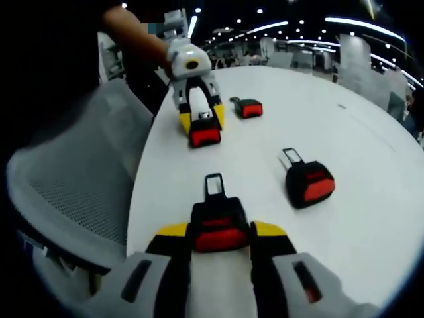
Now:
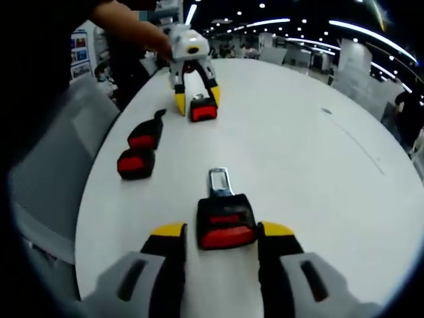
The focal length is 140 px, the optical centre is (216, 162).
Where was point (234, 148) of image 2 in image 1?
[287, 136]
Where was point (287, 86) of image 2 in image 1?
[303, 88]
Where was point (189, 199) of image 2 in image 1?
[269, 174]
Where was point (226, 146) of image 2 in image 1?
[279, 134]
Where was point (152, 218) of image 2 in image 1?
[241, 194]
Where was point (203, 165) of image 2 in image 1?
[269, 148]
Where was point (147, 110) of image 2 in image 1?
hidden
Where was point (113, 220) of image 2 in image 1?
[191, 205]
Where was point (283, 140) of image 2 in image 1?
[318, 129]
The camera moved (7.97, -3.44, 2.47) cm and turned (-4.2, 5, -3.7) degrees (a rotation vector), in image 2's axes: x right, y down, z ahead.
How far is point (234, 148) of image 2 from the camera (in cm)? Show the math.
Match in image 1: (287, 136)
Lens distortion: too large to triangulate
Depth by eye ~ 19.7 cm
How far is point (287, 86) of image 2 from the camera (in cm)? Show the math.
Match in image 1: (303, 88)
Lens distortion: too large to triangulate
Depth by eye ~ 45.2 cm
